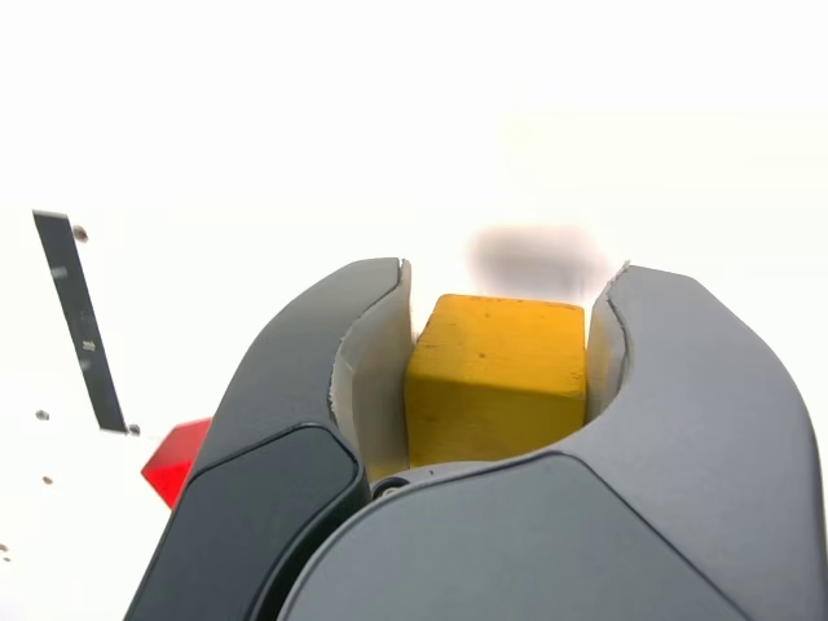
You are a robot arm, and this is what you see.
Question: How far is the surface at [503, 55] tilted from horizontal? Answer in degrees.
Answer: 0 degrees

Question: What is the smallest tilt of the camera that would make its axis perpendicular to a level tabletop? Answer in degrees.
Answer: 30 degrees

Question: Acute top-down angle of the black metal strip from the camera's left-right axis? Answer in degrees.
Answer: 86 degrees

